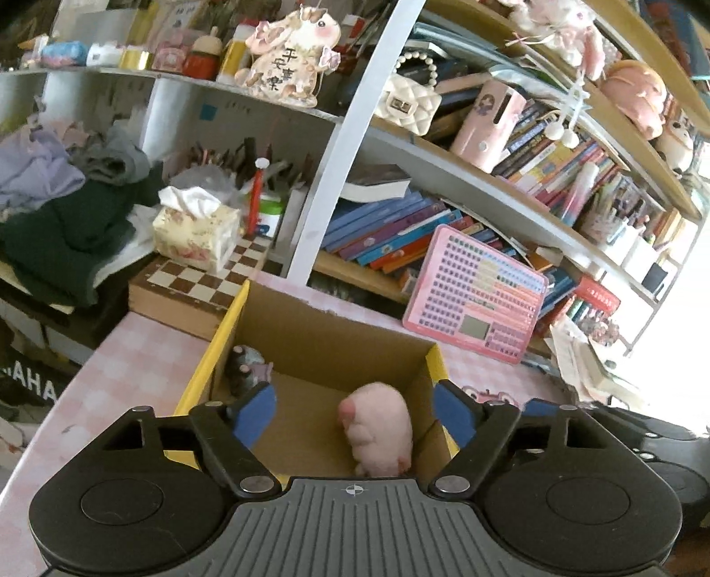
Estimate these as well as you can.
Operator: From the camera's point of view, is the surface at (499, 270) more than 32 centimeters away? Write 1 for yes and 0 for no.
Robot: 1
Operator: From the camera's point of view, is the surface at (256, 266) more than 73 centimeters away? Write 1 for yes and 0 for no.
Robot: 0
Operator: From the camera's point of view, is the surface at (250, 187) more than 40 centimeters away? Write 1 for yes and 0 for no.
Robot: 1
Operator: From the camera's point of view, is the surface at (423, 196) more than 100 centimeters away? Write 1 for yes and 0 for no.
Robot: 0
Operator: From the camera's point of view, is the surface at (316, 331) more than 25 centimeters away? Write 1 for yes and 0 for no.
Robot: 1
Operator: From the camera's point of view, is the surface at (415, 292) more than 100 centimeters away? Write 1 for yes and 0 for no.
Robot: 0
